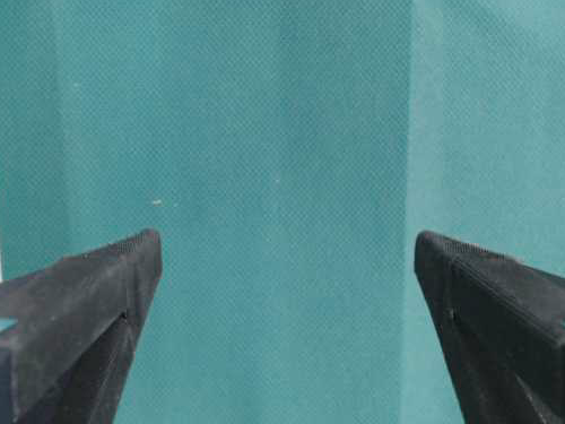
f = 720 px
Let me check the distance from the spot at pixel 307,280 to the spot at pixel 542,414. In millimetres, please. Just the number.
116
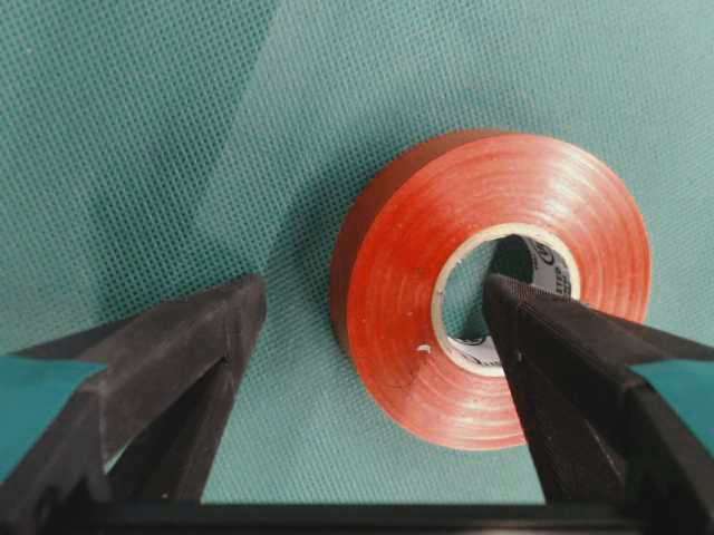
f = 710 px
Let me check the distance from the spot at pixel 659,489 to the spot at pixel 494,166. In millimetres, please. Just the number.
82
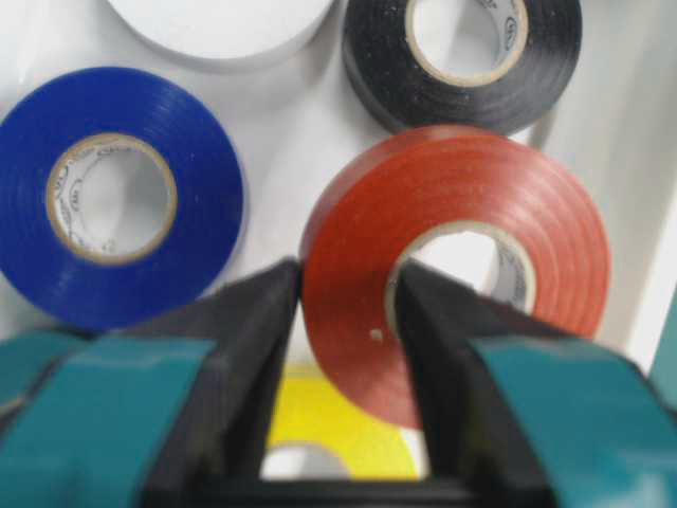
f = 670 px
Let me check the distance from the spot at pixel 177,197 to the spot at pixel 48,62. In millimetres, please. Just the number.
62
